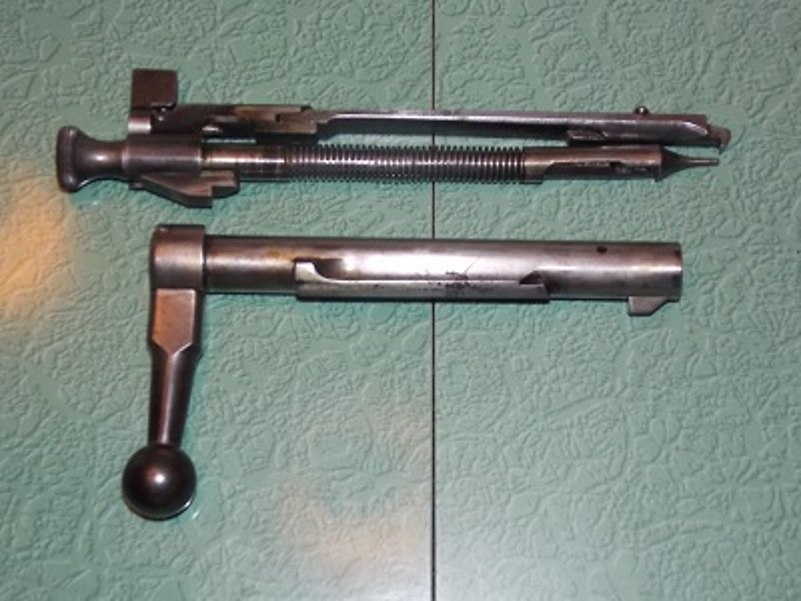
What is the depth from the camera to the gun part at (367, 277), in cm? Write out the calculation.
Opposite edges: (150, 277), (680, 297)
Actual size across the view ≈ 15.0 cm
Apparent size = √((680 - 150)² + (297 - 277)²) = 530 px
Focal length ≈ 1620 px
Depth = focal length × actual size / apparent size = 1620 × 15.0 / 530 = 45.8 cm
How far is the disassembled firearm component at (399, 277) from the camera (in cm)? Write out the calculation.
Opposite edges: (149, 274), (681, 295)
Actual size across the view ≈ 15.1 cm
Apparent size = √((681 - 149)² + (295 - 274)²) = 532 px
Depth = focal length × actual size / apparent size = 1620 × 15.1 / 532 = 46.0 cm
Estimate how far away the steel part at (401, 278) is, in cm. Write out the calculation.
Opposite edges: (147, 268), (682, 292)
Actual size across the view ≈ 15.2 cm
Apparent size = √((682 - 147)² + (292 - 268)²) = 536 px
Depth = focal length × actual size / apparent size = 1620 × 15.2 / 536 = 45.9 cm
